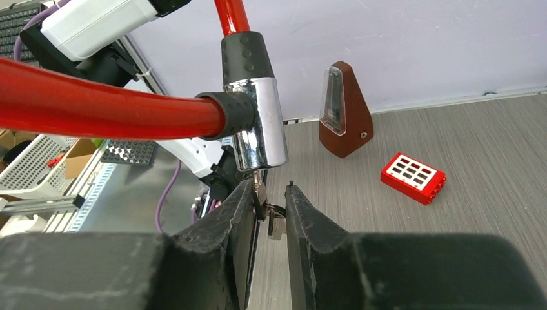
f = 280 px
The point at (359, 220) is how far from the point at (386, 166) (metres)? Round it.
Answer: about 0.12 m
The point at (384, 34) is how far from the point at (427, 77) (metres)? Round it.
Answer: about 0.17 m
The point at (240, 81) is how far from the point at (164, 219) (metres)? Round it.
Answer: about 0.62 m
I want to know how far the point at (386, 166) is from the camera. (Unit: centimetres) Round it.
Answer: about 56 cm
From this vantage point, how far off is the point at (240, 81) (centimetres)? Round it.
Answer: about 12 cm
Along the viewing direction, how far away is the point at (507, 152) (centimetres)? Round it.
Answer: about 55 cm
